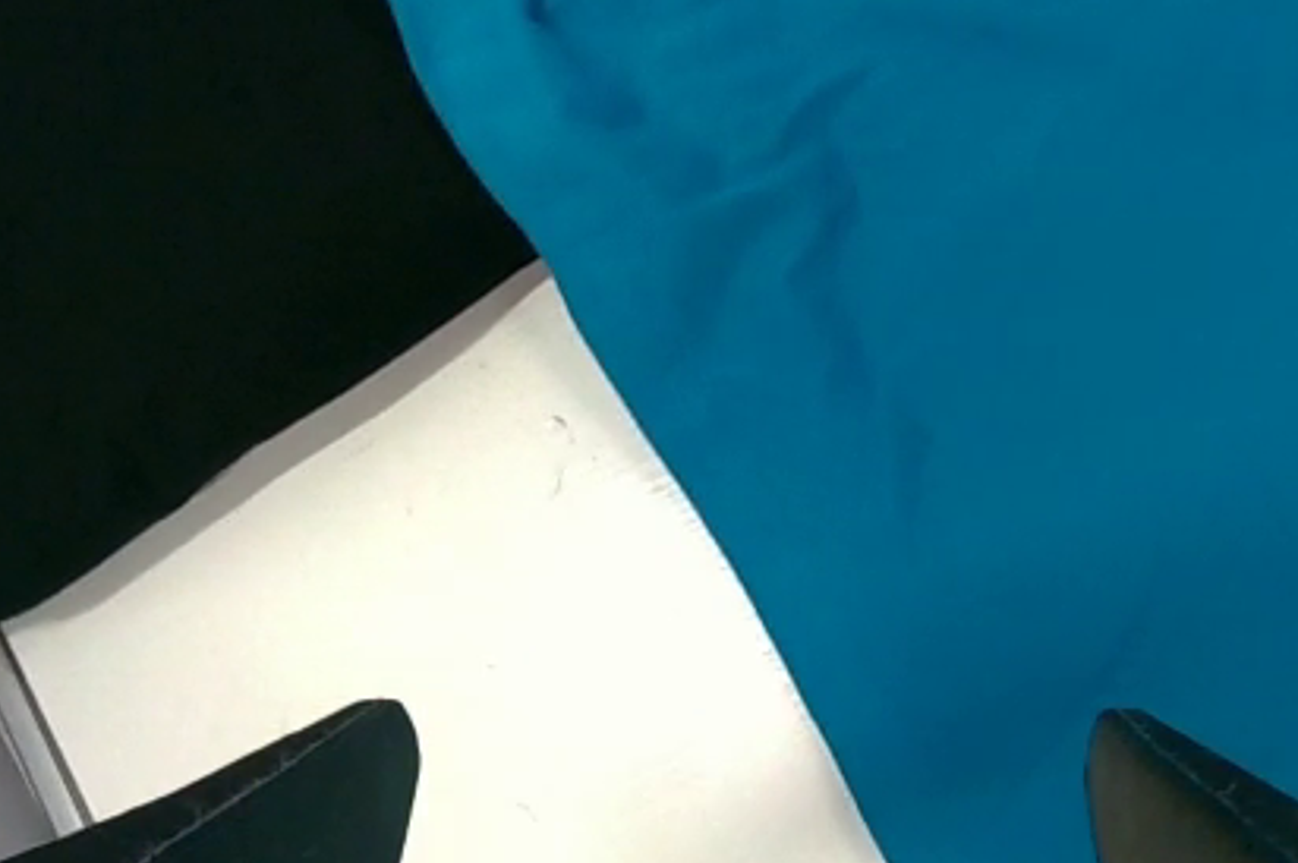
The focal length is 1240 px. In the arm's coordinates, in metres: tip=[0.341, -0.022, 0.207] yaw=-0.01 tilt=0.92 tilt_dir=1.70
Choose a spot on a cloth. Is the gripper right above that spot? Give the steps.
Cloth: pixel (1189, 269)
Going straight down, the gripper lands at: (892, 668)
Offset right in the picture ~ 0.077 m
Offset up in the picture ~ 0.104 m
Picture right, in the arm's axes = (cos(yaw), sin(yaw)) = (cos(-0.01), sin(-0.01)) = (1.000, -0.010)
Picture up, in the arm's axes = (-sin(yaw), cos(yaw)) = (0.010, 1.000)
Move = offset right * picture right + offset up * picture up = 0.077 * (1.000, -0.010) + 0.104 * (0.010, 1.000) = (0.078, 0.103) m
Target = tip + move = (0.341, -0.022) + (0.078, 0.103) = (0.419, 0.081) m
Distance to move = sqrt(0.078**2 + 0.103**2) = 0.129 m
Lined up (within 0.02 m)? 0.129 >= 0.02, so no
